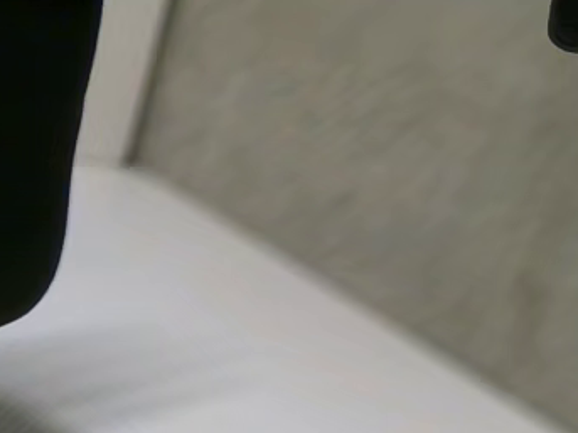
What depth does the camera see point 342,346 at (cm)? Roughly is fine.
60
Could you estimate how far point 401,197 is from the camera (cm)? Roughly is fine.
71
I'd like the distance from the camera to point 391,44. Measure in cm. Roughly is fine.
71
